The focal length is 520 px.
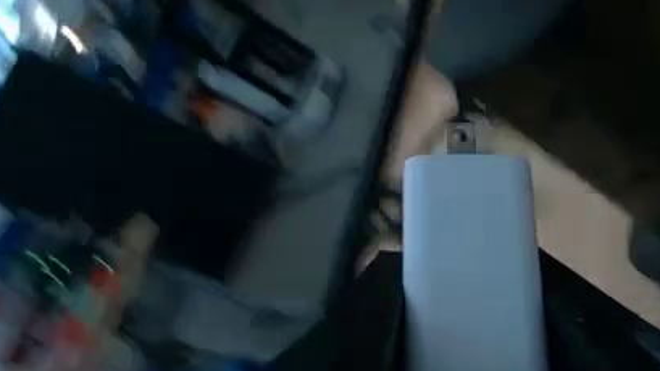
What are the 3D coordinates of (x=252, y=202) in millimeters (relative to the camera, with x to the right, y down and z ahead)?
(-444, 100, 3209)

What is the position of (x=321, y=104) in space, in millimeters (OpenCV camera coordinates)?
(-40, -519, 3372)

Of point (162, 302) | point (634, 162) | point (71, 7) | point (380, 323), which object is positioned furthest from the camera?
point (71, 7)

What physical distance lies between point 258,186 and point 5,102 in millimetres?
1296

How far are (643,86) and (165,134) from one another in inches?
122.16

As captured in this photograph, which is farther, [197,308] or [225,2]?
[225,2]

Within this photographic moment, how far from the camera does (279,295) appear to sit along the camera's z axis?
2.76 metres

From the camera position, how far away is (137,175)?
9.641 ft

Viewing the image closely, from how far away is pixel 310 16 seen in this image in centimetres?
387.9

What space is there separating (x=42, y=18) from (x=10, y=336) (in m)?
2.11

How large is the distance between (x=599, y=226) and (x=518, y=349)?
0.20 metres

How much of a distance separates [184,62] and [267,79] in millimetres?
474

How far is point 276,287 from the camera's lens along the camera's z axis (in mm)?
2843

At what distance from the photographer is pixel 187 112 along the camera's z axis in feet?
11.29

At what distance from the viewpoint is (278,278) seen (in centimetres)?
288.1

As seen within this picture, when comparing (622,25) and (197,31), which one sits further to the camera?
(197,31)

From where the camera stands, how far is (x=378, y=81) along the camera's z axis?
291.7cm

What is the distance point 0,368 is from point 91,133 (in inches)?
53.69

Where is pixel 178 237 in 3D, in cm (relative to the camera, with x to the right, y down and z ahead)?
(-80.4, 28.3, 298.3)

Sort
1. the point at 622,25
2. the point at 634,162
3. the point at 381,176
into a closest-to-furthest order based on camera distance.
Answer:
the point at 622,25 < the point at 634,162 < the point at 381,176

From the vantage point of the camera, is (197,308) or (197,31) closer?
(197,308)

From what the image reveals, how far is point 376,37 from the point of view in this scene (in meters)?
3.24

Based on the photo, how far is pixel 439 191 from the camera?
0.09m
